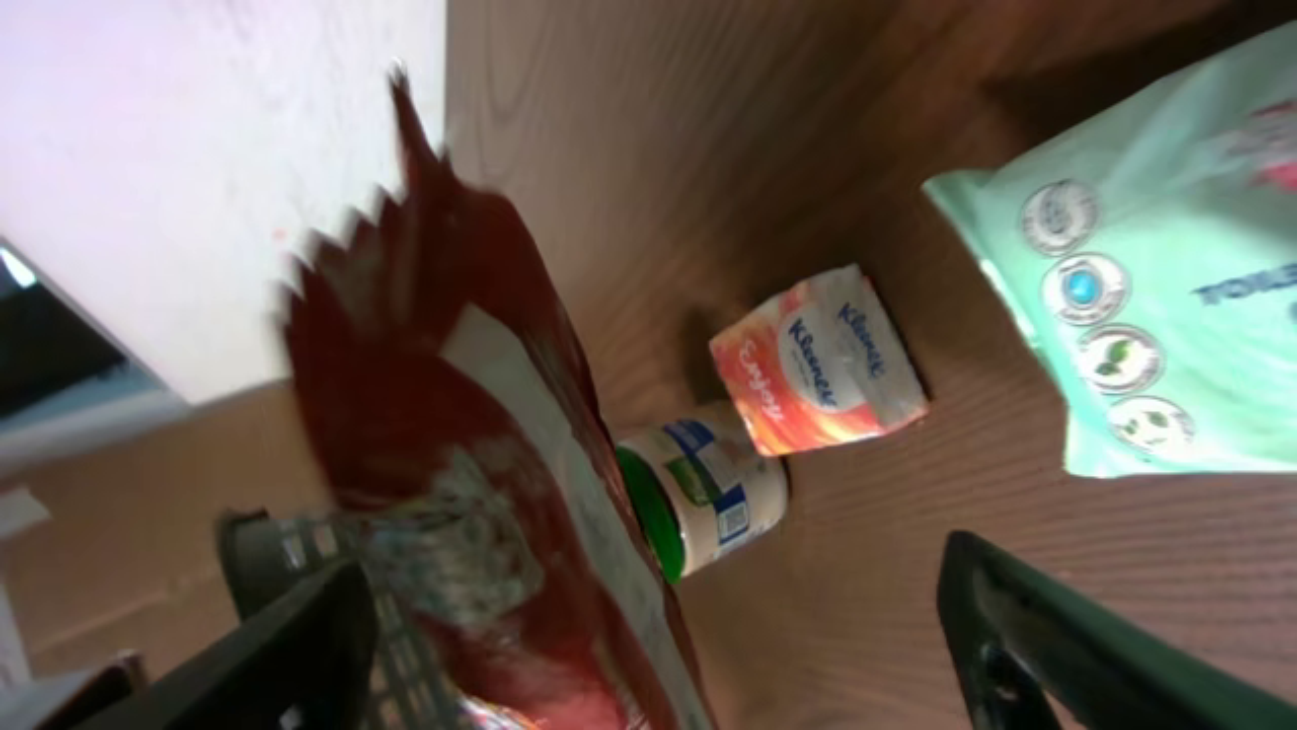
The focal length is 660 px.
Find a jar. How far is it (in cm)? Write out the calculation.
Pixel: (704, 485)
Opposite edges: (676, 422), (736, 548)
Apparent size = sqrt((736 - 676)^2 + (548 - 422)^2) = 140 px
Real size ≈ 6.0 cm
Depth = focal length * real size / apparent size = 660 * 6.0 / 140 = 28.3 cm
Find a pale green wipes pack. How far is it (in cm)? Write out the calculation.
Pixel: (1127, 232)
Opposite edges: (1112, 109), (1269, 472)
Apparent size = sqrt((1269 - 1112)^2 + (472 - 109)^2) = 395 px
Real size ≈ 7.1 cm
Depth = focal length * real size / apparent size = 660 * 7.1 / 395 = 11.9 cm
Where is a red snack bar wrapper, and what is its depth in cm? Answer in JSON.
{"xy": [456, 432], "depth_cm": 5.3}
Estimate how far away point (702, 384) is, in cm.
33.2
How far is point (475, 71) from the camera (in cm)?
47.6
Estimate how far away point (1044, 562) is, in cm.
18.9
